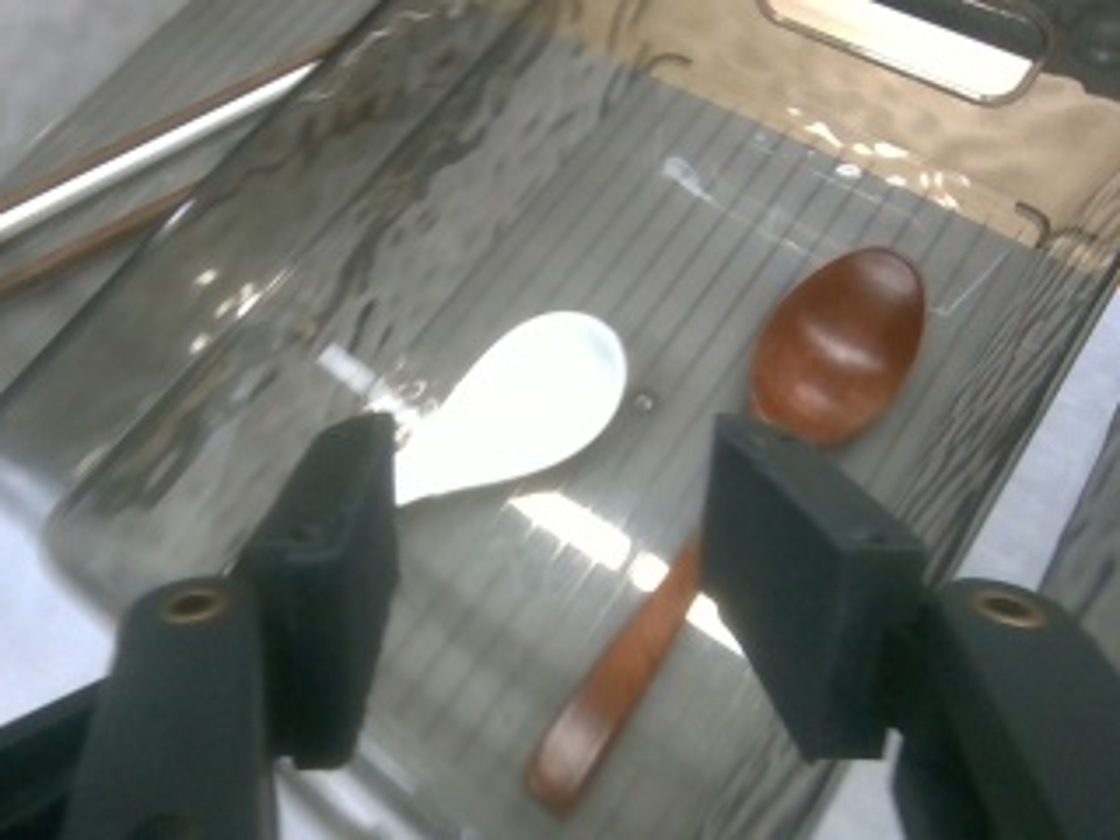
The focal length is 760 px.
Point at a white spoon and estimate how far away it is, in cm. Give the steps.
Position in the image: (526, 411)
Edges: (440, 495), (608, 327)
Apparent span = √((608 − 440)² + (495 − 327)²) = 238 px
True span ≈ 6.8 cm
Distance = focal length × true span ÷ apparent span = 760 × 6.8 ÷ 238 = 21.7 cm
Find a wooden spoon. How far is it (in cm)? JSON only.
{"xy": [841, 334], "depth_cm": 21.2}
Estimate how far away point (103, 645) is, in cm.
22.8
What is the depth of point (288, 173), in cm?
28.3
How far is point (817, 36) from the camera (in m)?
0.24
